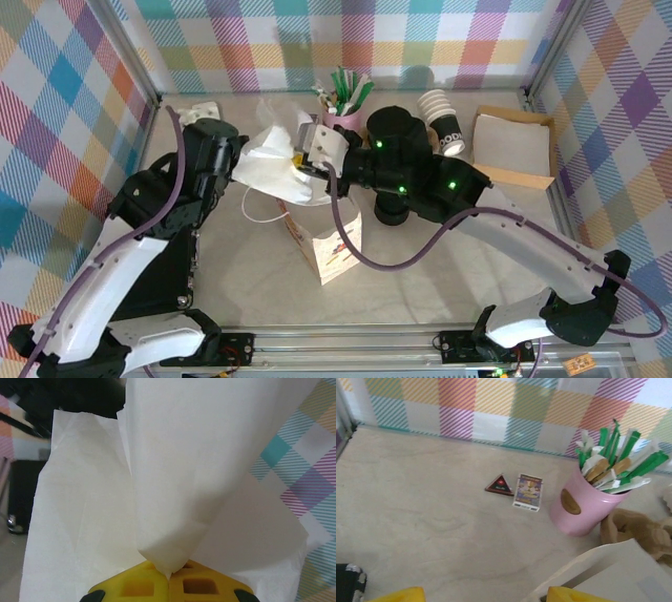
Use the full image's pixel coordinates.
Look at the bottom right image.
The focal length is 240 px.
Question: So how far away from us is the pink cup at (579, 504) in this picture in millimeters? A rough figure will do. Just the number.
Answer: 442

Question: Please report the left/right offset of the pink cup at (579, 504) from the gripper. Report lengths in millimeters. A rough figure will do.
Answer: right 176

